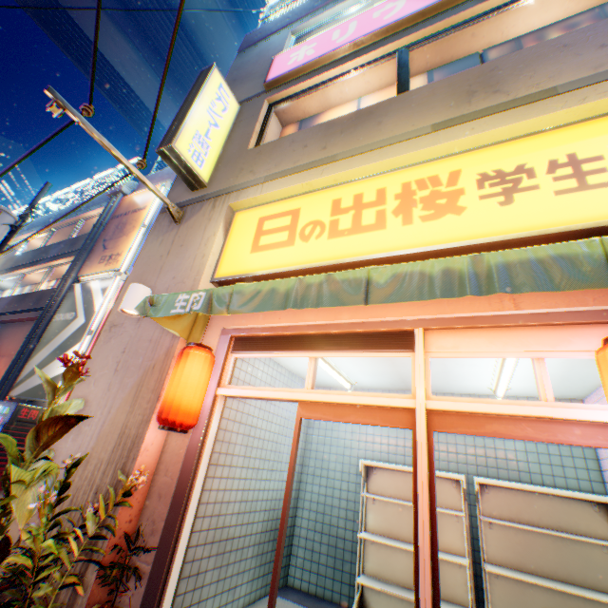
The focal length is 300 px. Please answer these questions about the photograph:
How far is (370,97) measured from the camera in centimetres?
588

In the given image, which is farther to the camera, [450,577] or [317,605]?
[317,605]

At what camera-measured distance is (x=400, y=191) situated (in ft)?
12.2

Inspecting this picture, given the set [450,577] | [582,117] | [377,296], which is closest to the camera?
[377,296]

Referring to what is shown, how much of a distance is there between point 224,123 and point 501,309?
6.13m

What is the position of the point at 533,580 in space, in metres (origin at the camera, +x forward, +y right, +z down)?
(3.56, 2.69, 3.24)

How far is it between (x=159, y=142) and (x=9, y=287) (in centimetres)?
1797

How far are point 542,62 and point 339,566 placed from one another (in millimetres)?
7468

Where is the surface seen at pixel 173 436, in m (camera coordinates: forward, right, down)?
(3.60, -1.55, 1.57)

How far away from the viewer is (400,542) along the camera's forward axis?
14.2ft

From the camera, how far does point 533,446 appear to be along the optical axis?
4.54 meters

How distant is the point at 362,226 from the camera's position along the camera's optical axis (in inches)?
146

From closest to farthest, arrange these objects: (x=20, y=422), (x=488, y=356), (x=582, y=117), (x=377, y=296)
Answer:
(x=377, y=296) → (x=488, y=356) → (x=582, y=117) → (x=20, y=422)

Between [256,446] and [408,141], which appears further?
[256,446]

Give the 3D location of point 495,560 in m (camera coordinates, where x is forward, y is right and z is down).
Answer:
(4.04, 2.54, 3.40)

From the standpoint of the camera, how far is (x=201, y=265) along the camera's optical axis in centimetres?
452

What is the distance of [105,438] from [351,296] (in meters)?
3.50

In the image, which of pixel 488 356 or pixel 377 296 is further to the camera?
pixel 488 356

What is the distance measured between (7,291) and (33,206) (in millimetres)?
11640

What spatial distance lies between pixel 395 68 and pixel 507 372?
5.52 m

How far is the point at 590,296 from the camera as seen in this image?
97.8 inches

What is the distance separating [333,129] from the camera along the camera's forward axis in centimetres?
475

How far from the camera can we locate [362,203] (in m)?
3.88
